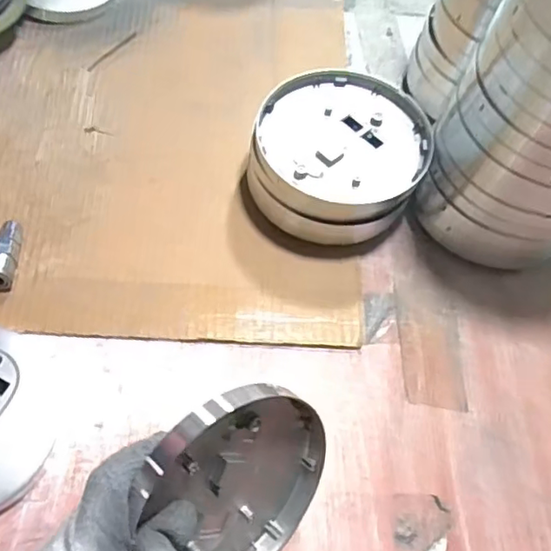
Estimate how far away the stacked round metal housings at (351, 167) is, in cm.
49.3
